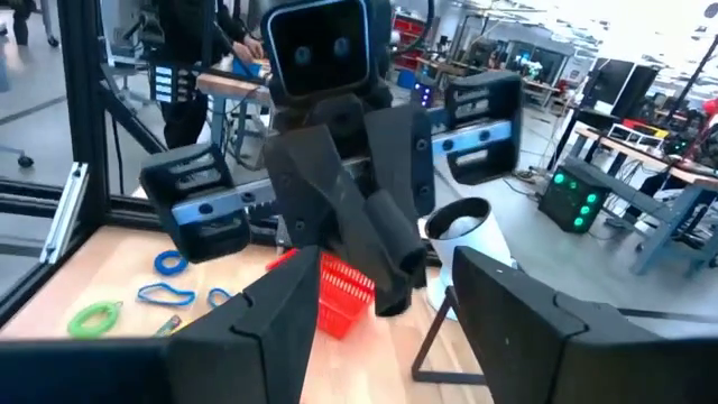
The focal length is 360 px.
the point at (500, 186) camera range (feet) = 13.3
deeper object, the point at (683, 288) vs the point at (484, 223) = point at (683, 288)
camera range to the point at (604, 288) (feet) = 8.4
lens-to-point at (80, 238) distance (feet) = 1.9
